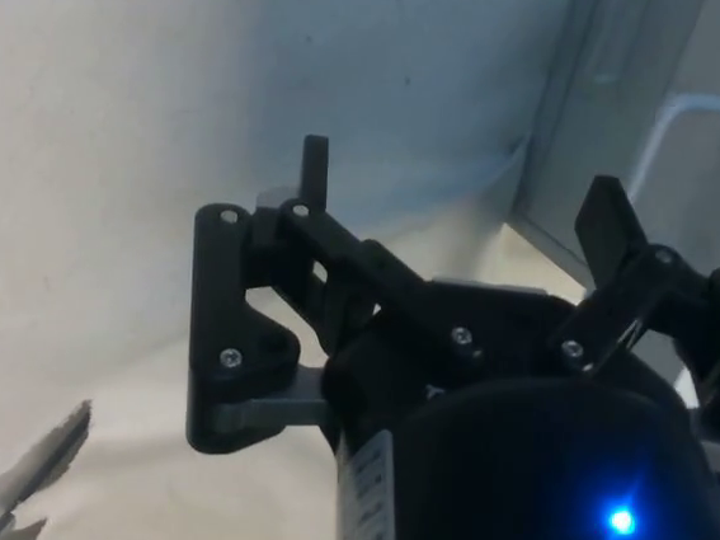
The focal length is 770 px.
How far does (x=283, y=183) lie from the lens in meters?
0.501

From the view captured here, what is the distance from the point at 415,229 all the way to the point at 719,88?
22.2 centimetres

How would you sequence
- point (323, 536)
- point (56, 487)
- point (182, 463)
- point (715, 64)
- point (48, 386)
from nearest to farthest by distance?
point (715, 64)
point (48, 386)
point (56, 487)
point (182, 463)
point (323, 536)

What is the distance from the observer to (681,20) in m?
0.471

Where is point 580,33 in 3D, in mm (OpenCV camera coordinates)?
(150, -160, 532)

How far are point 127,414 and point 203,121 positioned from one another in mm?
222

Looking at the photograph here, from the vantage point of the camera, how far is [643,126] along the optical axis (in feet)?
1.662

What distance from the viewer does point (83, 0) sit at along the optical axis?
1.252 ft

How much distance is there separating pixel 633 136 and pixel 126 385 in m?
0.378

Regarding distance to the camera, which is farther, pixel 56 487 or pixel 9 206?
pixel 56 487

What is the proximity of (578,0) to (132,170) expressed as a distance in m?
0.315

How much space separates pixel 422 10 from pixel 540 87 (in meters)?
0.130

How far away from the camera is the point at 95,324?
48.8cm

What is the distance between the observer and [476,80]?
534mm

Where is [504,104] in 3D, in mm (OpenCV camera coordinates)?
(104, -118, 559)

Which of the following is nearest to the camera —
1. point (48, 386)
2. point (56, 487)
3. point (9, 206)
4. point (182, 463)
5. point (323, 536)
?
point (9, 206)

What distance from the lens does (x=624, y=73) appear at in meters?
0.513

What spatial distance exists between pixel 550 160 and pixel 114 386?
0.355 m

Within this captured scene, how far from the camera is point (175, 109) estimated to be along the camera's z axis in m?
0.436

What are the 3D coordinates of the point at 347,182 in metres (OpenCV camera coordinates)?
(-0.009, -0.060, 0.527)

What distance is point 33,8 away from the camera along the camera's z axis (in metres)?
0.372

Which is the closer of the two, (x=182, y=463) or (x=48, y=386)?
(x=48, y=386)

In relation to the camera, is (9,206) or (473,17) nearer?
(9,206)
